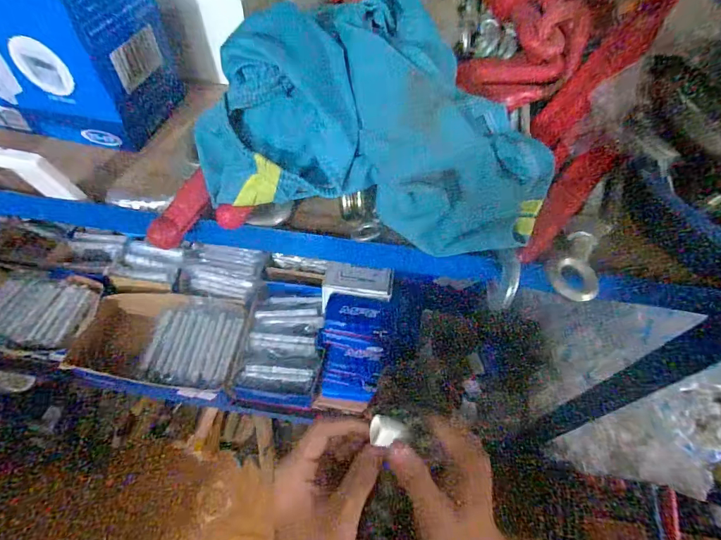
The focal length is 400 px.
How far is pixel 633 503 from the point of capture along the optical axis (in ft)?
1.978

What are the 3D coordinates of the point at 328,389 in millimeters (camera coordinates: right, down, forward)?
(-57, 213, 709)

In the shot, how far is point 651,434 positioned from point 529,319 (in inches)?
9.85

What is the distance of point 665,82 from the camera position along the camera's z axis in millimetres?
294

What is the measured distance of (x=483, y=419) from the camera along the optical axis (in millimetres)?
668

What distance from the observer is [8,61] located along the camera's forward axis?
28.5cm

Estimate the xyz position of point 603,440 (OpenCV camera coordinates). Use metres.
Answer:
(0.383, 0.269, 0.639)

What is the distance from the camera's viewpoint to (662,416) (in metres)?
0.622

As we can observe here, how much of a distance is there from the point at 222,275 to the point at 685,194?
72.4 cm

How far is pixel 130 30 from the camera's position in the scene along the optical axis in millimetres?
299

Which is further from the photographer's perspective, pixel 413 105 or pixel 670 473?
pixel 670 473

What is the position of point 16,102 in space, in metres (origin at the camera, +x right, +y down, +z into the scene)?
(-0.281, -0.137, 0.314)

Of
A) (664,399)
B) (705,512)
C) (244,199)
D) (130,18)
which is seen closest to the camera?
(244,199)

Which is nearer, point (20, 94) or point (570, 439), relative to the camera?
point (20, 94)

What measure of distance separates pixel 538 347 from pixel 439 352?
0.165m

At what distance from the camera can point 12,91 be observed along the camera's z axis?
0.305 meters

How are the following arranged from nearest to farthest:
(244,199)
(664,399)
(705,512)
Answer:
1. (244,199)
2. (664,399)
3. (705,512)

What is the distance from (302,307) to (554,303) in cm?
44.2

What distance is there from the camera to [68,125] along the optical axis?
324 millimetres

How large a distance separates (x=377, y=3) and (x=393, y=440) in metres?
0.299

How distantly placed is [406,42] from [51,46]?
0.248m

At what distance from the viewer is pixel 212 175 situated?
0.265 m

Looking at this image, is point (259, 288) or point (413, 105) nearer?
point (413, 105)
